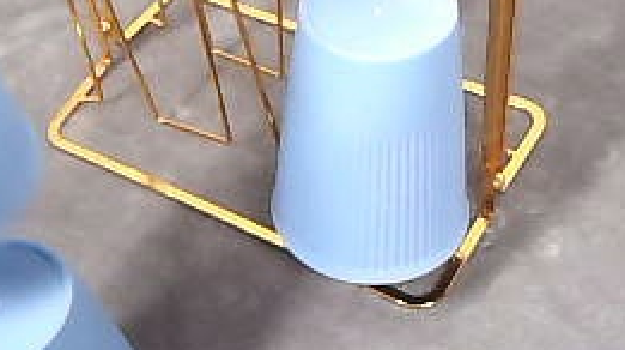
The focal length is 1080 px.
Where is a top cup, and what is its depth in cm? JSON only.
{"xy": [369, 202], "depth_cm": 40.5}
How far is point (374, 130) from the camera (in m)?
0.383
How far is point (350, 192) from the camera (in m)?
0.403
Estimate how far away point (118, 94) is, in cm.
58.0
